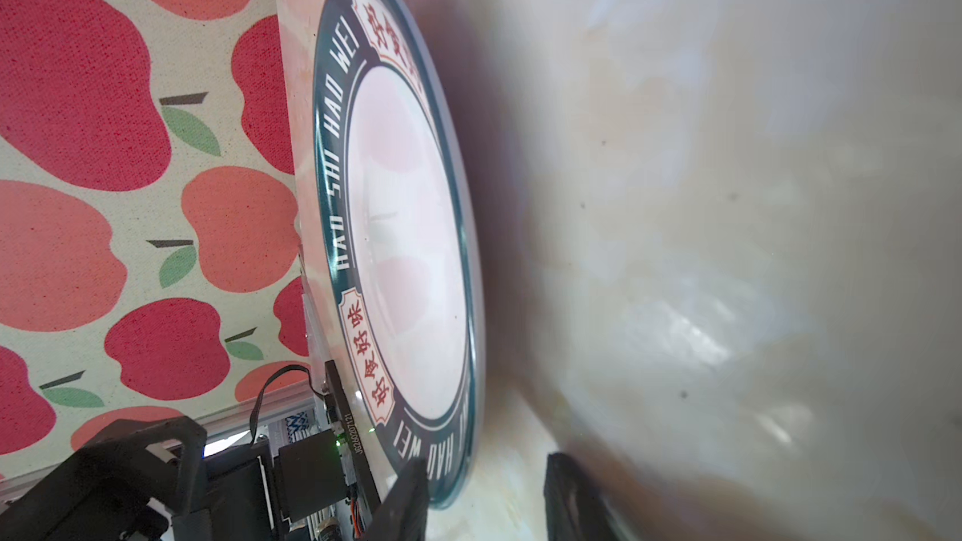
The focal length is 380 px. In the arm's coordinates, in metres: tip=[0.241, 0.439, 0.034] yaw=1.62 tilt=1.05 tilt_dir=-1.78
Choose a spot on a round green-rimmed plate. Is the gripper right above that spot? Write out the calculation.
Round green-rimmed plate: at (407, 239)
Where the gripper would land: (536, 451)
Gap right in the picture ≈ -0.076 m
Gap up in the picture ≈ 0.043 m
Picture right, in the arm's axes = (cos(yaw), sin(yaw)) = (cos(1.62), sin(1.62)) = (-0.049, 0.999)
Picture up, in the arm's axes = (-sin(yaw), cos(yaw)) = (-0.999, -0.049)
Move = gap right * picture right + gap up * picture up = -0.076 * (-0.049, 0.999) + 0.043 * (-0.999, -0.049) = (-0.039, -0.078) m
New position = tip + move = (0.241, 0.439) + (-0.039, -0.078) = (0.202, 0.361) m
Distance to move = sqrt((-0.039)^2 + (-0.078)^2) = 0.087 m
Lined up (within 0.02 m)? 0.087 >= 0.02, so no
